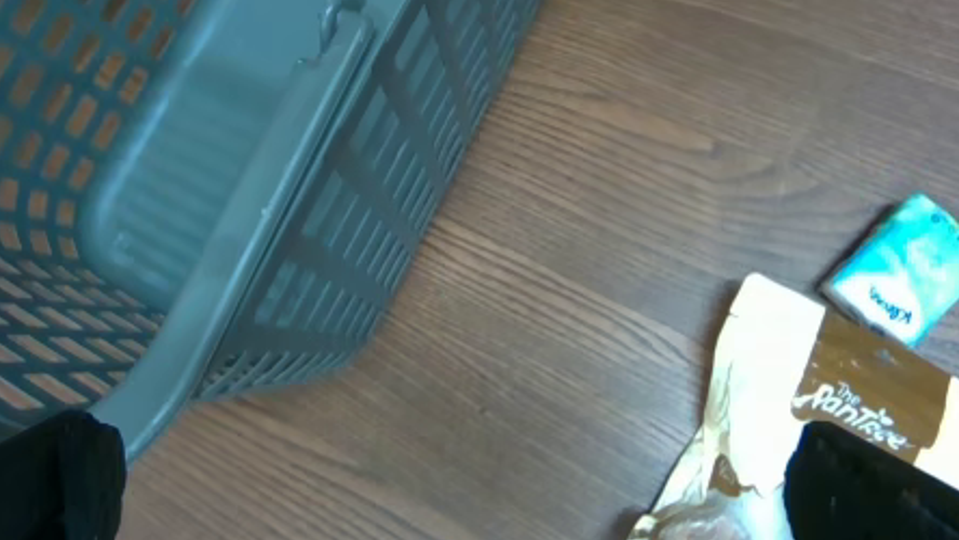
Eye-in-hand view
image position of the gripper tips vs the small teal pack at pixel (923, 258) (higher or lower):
lower
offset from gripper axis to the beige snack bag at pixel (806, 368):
right 18 cm, down 16 cm
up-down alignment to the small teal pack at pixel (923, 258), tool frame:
down 12 cm
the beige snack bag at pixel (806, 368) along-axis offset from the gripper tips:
21 cm
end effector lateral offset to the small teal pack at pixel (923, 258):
right 26 cm
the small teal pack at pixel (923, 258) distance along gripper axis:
26 cm
